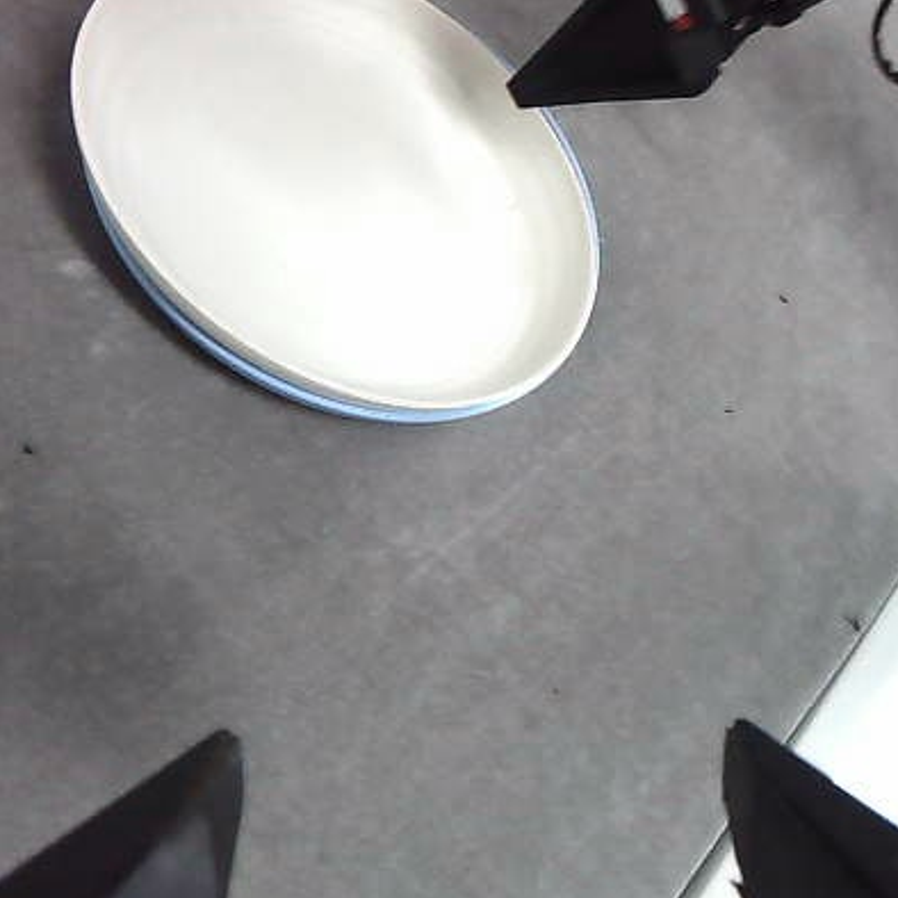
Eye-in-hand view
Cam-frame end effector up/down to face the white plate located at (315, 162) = up
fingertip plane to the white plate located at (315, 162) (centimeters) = 32.0
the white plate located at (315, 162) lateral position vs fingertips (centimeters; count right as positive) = -6.8
